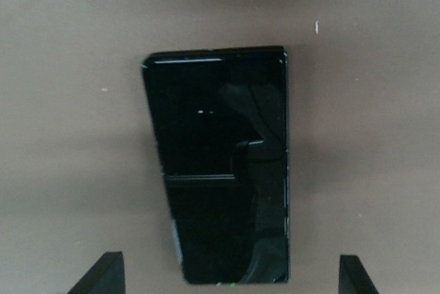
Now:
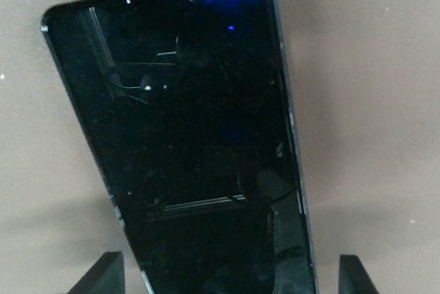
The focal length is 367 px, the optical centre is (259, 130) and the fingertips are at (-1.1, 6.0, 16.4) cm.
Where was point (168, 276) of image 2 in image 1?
[190, 231]
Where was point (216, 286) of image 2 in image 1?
[221, 244]
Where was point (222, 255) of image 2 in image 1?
[228, 222]
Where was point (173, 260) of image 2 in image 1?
[195, 221]
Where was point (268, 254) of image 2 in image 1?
[251, 229]
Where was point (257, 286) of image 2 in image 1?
[245, 248]
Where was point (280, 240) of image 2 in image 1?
[262, 220]
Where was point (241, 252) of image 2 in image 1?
[239, 223]
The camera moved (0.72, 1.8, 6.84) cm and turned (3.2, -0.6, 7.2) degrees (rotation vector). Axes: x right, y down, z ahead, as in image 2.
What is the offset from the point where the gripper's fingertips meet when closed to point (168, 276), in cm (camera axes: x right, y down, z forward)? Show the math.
Match in image 1: (190, 231)
Lens distortion: small
Without the rotation = (190, 231) rotated by (-3.2, 0.6, -7.2) degrees = (207, 261)
Shift in x = 207 − 168 = 39 px
Pixels from centre = 207 − 259 = -52 px
Depth = (focal length × move right − pixels from centre × move ahead) / shift = (367 × 0.72 − (-52) × 6.84) / 39 = (264.24 − (-355.68)) / 39 = 619.92 / 39 = 15.9 cm
Right of the camera = (x − centre x) × depth / focal length = (168 − 259) × 15.9 / 367 = -3.9 cm
Down from the camera = (y − centre y) × depth / focal length = (276 − 130) × 15.9 / 367 = 6.3 cm
Offset = (right, down, depth) − fingertips = (-3.9, 6.3, 15.9) − (-1.1, 6.0, 16.4) = (-2.8, 0.3, -0.5) cm
If I closed now, would that point be between the fingertips? maybe
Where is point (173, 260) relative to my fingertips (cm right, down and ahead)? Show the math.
Match in image 1: (195, 221)
Lens distortion: small
Without the rotation = (195, 221) rotated by (-3.2, 0.6, -7.2) degrees = (211, 250)
Shift in x = 211 − 173 = 38 px
Pixels from centre = 211 − 259 = -48 px
Depth = (focal length × move right − pixels from centre × move ahead) / shift = (367 × 0.72 − (-48) × 6.84) / 38 = (264.24 − (-328.32)) / 38 = 592.56 / 38 = 15.6 cm
Right of the camera = (x − centre x) × depth / focal length = (173 − 259) × 15.6 / 367 = -3.7 cm
Down from the camera = (y − centre y) × depth / focal length = (260 − 130) × 15.6 / 367 = 5.5 cm
Offset = (right, down, depth) − fingertips = (-3.7, 5.5, 15.6) − (-1.1, 6.0, 16.4) = (-2.6, -0.5, -0.8) cm
If I closed now, would that point be between the fingertips? maybe
